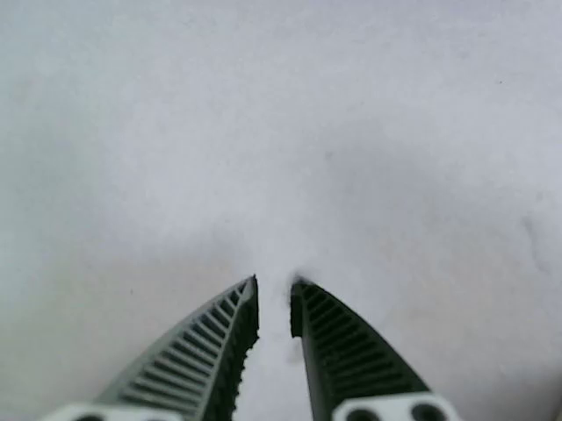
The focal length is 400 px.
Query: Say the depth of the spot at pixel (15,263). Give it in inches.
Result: 6.4 inches
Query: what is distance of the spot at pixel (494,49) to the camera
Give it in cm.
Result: 20.4 centimetres
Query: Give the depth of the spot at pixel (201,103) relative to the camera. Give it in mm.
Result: 187 millimetres
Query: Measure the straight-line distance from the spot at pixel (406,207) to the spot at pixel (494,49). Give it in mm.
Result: 100 millimetres
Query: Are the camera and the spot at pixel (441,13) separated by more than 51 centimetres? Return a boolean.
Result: false
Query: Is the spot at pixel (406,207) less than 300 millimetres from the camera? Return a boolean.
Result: true
